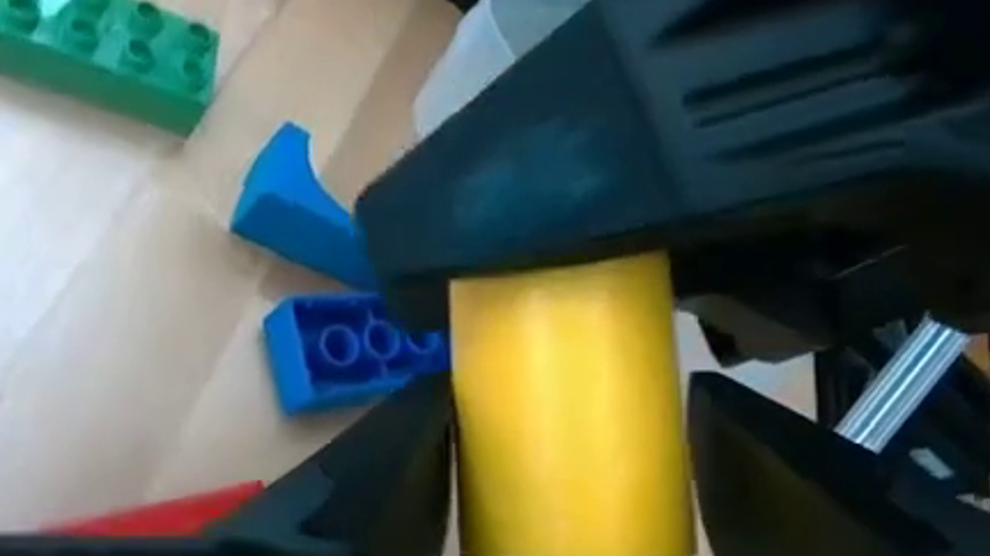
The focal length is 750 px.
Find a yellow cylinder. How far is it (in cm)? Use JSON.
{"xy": [573, 444], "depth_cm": 8.7}
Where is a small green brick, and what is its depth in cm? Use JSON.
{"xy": [76, 37], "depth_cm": 21.5}
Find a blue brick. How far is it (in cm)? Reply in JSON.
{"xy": [347, 359], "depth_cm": 23.1}
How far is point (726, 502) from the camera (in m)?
0.09
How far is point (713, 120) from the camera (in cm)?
8.0
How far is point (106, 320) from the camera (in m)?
0.21
